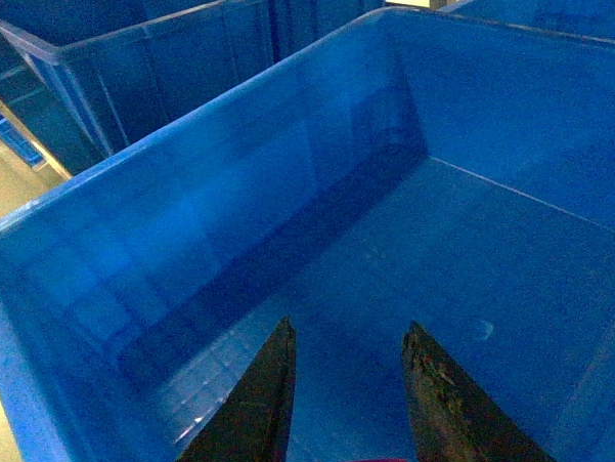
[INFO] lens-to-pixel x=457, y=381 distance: 3.0 inches.
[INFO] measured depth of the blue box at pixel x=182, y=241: 13.9 inches.
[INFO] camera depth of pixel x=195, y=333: 14.1 inches.
